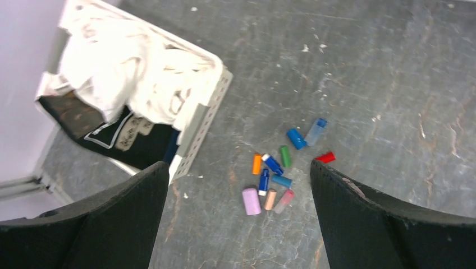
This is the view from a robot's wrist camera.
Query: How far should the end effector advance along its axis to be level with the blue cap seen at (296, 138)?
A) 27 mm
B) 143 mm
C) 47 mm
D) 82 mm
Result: B)
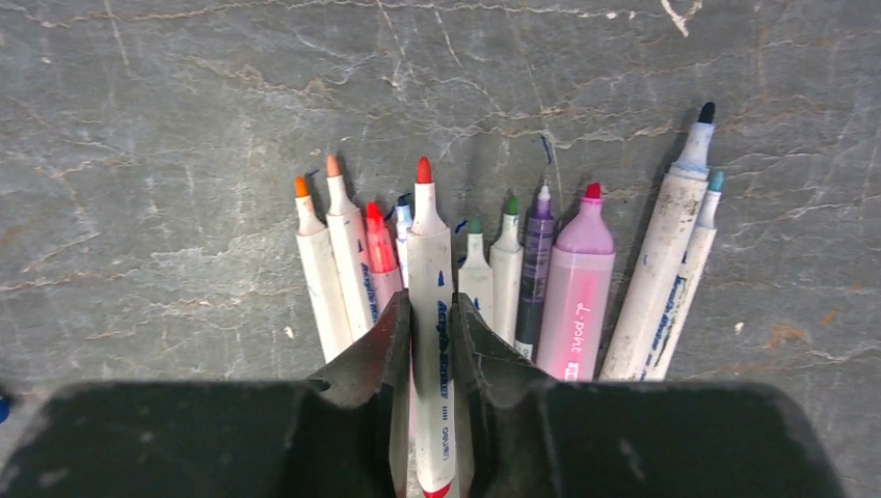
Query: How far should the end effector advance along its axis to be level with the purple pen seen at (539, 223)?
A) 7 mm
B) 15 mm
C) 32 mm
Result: C)
